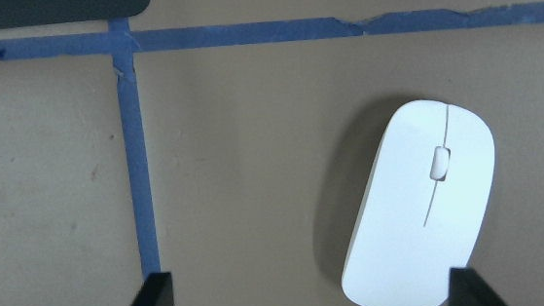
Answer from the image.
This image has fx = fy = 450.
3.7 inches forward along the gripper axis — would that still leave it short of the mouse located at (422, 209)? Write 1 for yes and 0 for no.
0

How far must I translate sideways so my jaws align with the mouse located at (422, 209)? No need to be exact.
The left/right displacement of the mouse located at (422, 209) relative to the tool tip is 2 inches right.

